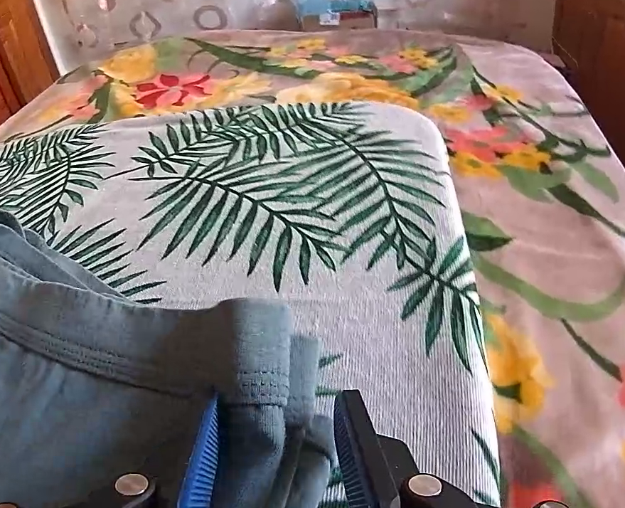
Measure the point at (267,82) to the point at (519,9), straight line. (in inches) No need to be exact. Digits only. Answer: 53
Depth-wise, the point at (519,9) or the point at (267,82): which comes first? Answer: point at (267,82)
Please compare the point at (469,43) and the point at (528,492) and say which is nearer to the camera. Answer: point at (528,492)
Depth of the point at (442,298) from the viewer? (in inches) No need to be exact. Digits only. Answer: 7
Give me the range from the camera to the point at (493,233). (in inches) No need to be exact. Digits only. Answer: 23
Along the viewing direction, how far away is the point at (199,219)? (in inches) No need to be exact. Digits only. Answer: 9
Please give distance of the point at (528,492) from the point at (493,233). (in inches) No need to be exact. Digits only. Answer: 14
